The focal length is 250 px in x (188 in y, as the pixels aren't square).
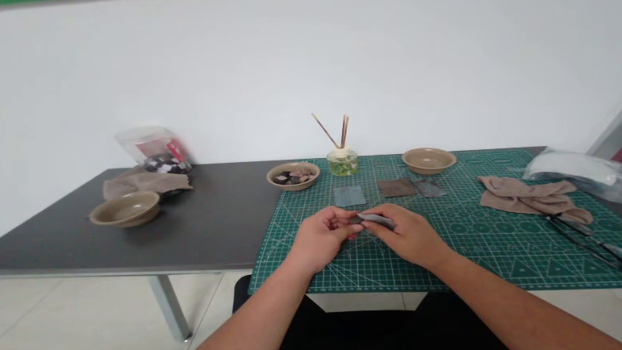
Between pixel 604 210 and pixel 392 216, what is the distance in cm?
39.1

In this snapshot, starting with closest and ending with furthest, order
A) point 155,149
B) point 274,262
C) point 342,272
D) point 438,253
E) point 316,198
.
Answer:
point 438,253, point 342,272, point 274,262, point 316,198, point 155,149

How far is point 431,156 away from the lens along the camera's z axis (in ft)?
1.78

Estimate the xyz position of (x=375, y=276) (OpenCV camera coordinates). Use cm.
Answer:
(9.3, 19.2, 33.4)

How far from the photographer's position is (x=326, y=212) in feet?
1.19

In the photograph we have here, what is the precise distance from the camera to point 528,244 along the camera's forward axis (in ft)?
1.09

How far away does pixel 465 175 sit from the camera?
514 mm

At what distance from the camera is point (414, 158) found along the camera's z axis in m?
0.55

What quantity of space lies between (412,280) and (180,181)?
1.852 feet

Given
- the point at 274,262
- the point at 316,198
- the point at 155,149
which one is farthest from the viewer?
the point at 155,149

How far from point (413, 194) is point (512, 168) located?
25.1 centimetres

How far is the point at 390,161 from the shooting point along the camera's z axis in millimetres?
616

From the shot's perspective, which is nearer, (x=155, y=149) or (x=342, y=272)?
(x=342, y=272)

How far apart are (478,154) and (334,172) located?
0.36m

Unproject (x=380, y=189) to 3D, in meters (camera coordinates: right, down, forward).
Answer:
(0.146, 0.041, 0.513)

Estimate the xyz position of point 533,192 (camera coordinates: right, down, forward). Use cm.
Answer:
(40.2, 4.1, 40.8)

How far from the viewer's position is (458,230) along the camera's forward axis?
1.236 feet

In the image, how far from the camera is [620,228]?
329 millimetres

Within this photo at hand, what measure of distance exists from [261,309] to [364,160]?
0.48 m

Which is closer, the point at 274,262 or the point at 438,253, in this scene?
the point at 438,253

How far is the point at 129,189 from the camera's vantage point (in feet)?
1.99

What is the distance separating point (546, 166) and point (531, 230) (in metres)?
0.21

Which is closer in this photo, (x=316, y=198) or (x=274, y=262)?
(x=274, y=262)
